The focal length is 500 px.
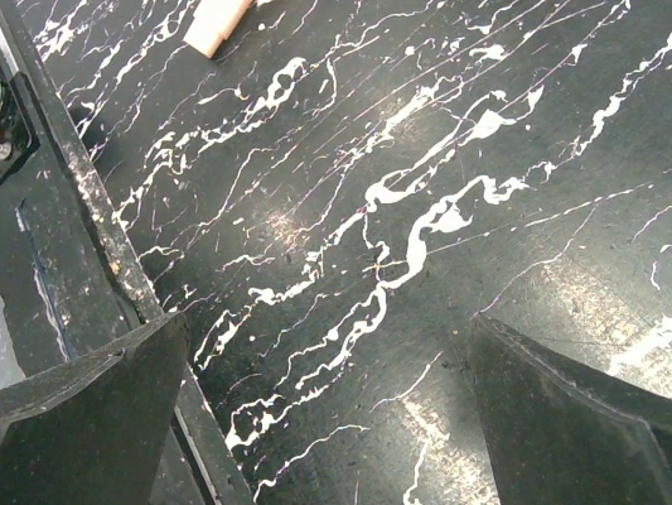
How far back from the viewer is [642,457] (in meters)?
0.066

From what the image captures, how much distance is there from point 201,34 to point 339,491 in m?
0.347

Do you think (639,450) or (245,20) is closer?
(639,450)

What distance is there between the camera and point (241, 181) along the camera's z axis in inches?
14.46

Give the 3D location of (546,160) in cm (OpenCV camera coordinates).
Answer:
(11.6, -5.1, 27.4)

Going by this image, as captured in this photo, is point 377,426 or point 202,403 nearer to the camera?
point 377,426

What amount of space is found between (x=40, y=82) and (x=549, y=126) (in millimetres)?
522

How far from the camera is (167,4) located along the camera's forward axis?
1.515 feet

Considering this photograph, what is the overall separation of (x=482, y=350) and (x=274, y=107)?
0.938 ft

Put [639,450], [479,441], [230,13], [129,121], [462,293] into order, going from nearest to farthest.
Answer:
[639,450] < [479,441] < [462,293] < [230,13] < [129,121]

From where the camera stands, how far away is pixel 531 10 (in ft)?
0.987

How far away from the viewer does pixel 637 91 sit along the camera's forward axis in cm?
26.3

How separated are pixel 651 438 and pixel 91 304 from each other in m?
0.426

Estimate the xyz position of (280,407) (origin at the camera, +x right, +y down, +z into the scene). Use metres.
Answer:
(-0.035, 0.097, 0.308)

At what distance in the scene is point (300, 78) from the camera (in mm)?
367

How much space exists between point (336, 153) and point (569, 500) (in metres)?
0.277

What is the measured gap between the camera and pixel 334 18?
367 millimetres

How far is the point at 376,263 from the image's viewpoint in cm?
30.4

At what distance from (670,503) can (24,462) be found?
0.088 meters

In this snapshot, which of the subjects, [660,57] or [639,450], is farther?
[660,57]

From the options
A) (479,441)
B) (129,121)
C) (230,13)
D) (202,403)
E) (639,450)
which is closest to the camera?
(639,450)

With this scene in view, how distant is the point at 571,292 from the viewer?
0.252 meters

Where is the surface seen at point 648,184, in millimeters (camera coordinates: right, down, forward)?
(158, -34, 249)
